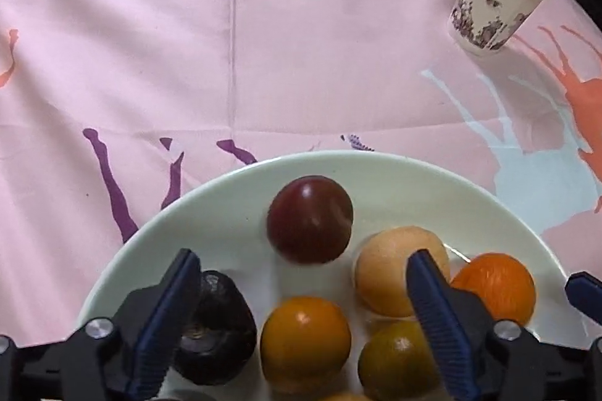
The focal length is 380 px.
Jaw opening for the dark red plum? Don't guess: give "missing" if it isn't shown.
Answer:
3.9 centimetres
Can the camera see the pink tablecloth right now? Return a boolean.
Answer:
true
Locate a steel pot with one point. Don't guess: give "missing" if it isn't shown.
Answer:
missing
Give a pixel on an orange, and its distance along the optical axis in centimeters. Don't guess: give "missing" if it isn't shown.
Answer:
[497, 289], 14.4 centimetres
